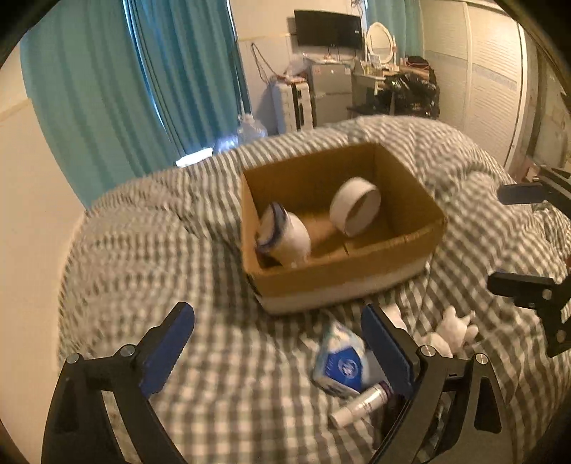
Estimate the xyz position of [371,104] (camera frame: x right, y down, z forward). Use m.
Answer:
(0.794, -1.169, 1.465)

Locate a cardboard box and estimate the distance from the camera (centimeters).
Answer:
[350,275], 20.2 centimeters

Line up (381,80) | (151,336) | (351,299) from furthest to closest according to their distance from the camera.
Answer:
1. (381,80)
2. (351,299)
3. (151,336)

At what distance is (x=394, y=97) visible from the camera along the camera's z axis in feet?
3.495

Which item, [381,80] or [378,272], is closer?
[378,272]

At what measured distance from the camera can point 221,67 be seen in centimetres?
154.0

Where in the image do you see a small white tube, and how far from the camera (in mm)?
(360, 403), 155 mm

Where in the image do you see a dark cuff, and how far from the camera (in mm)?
[277,220], 252 mm

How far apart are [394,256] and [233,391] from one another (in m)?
0.197

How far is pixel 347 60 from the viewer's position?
1.550 metres

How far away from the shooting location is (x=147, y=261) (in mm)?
300

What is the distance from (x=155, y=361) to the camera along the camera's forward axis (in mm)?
62

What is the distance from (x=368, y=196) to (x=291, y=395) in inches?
11.03

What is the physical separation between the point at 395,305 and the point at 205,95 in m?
2.280

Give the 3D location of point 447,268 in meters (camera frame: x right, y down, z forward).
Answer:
(0.224, 0.035, 0.224)

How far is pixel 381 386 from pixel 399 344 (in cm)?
15.3

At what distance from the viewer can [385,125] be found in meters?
0.426

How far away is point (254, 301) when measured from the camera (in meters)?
0.273

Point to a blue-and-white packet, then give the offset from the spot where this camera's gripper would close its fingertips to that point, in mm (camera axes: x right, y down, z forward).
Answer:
[339,361], offset (61, 82, 55)

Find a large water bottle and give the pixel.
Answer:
(250, 130)

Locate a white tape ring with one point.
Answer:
(355, 207)

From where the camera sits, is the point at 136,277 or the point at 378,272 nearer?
the point at 378,272

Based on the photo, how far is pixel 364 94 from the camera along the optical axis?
164.2cm
